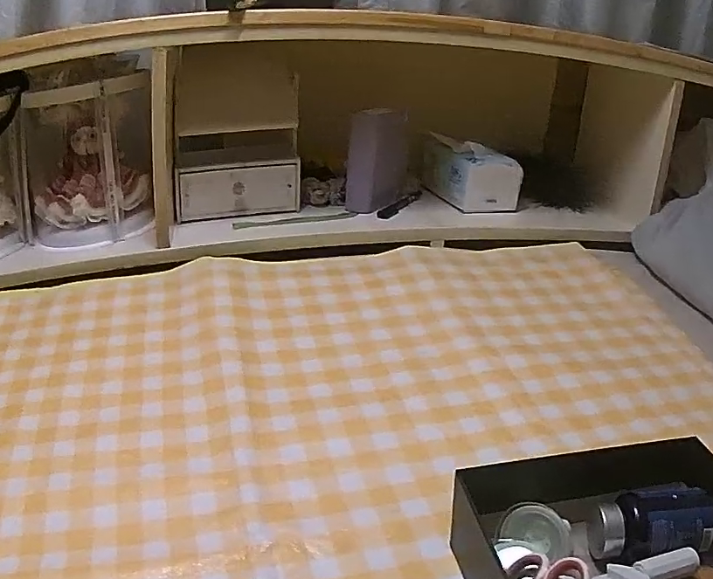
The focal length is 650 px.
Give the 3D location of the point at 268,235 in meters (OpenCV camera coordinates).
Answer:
(-0.112, -0.071, 0.830)

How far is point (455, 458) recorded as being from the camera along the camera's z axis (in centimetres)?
51.1

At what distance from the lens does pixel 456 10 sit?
1.043 metres

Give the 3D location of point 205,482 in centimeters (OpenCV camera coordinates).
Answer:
(-11.9, 14.2, 47.8)

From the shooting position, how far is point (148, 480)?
47.5 cm

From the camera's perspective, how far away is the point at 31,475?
469 mm

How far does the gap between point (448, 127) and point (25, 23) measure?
0.720m

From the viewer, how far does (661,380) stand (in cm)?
61.7

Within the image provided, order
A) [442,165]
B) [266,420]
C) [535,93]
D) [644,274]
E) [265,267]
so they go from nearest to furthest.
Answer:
1. [266,420]
2. [265,267]
3. [644,274]
4. [442,165]
5. [535,93]

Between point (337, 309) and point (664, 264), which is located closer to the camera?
point (337, 309)

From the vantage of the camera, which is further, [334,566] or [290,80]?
[290,80]

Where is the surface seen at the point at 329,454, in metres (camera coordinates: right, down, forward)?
(-0.023, 0.131, 0.512)

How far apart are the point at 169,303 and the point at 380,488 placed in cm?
34.7

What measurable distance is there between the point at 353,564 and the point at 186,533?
123 mm

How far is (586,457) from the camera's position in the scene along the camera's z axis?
42.4 cm

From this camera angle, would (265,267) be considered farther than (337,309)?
Yes

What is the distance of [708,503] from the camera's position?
38.7cm

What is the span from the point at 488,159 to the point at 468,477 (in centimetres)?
60.6

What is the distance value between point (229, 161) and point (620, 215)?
59.9cm

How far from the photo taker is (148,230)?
843mm

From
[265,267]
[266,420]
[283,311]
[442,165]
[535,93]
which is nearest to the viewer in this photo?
[266,420]

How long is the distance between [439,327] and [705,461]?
323 mm

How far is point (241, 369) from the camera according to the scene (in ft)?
1.977
